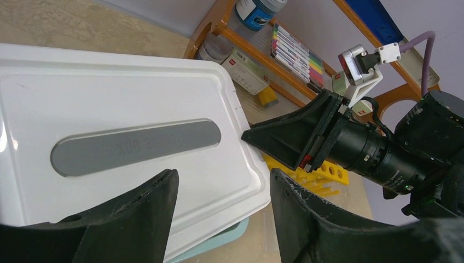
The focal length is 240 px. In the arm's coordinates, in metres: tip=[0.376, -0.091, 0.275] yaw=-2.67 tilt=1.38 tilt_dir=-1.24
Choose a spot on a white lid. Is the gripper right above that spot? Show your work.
White lid: pixel (74, 92)
Going straight down, the gripper lands at: (165, 200)
Offset right in the picture: about -0.096 m
Offset up in the picture: about 0.080 m
Picture right, in the arm's axes = (cos(yaw), sin(yaw)) = (cos(-2.67), sin(-2.67)) = (-0.891, -0.454)
Picture up, in the arm's axes = (-sin(yaw), cos(yaw)) = (0.454, -0.891)
Move = offset right * picture right + offset up * picture up = -0.096 * (-0.891, -0.454) + 0.080 * (0.454, -0.891) = (0.122, -0.028) m
Goal = tip + move = (0.376, -0.091) + (0.122, -0.028) = (0.498, -0.119) m
Distance to move = sqrt(0.122^2 + (-0.028)^2) = 0.125 m
Lined up (within 0.02 m)? 0.125 >= 0.02, so no
